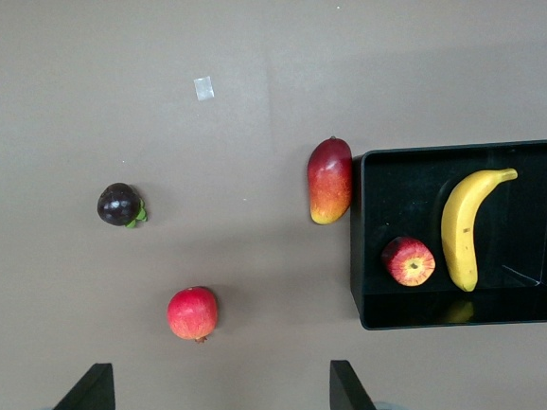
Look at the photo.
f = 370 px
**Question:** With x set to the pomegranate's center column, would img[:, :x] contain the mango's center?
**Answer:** No.

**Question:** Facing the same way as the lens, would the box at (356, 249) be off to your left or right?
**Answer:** Right.

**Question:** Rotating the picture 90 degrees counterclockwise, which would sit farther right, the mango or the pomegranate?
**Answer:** The pomegranate.

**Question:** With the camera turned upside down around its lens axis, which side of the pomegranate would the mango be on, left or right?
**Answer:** Left.

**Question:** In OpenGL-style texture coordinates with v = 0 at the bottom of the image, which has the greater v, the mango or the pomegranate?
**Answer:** The mango.

